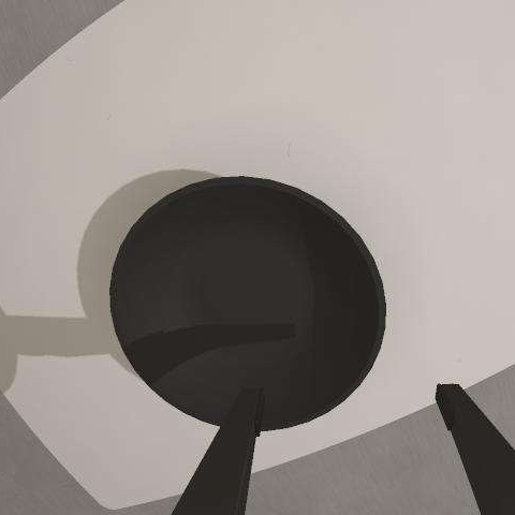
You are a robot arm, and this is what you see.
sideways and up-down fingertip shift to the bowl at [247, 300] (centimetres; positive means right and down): (-4, -1)
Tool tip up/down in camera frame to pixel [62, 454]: down
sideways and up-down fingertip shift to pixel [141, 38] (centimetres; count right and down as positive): (-9, -14)
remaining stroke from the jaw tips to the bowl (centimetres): 6
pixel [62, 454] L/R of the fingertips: left
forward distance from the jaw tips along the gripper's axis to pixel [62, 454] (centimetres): 6
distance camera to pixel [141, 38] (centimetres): 17
